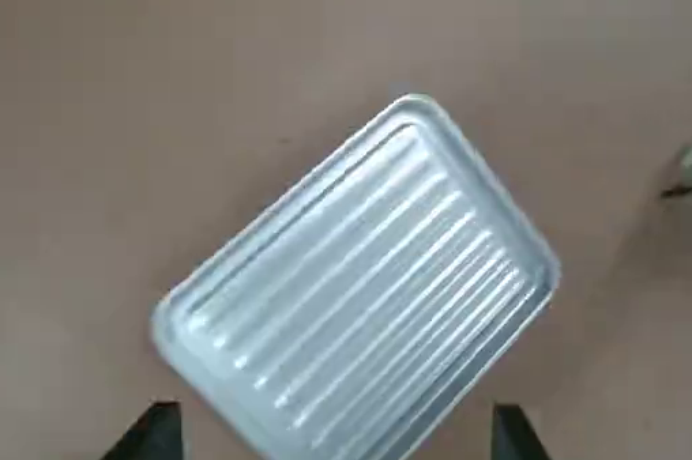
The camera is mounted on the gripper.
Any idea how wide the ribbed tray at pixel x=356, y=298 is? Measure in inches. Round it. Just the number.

10

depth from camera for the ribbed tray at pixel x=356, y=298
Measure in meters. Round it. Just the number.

0.38

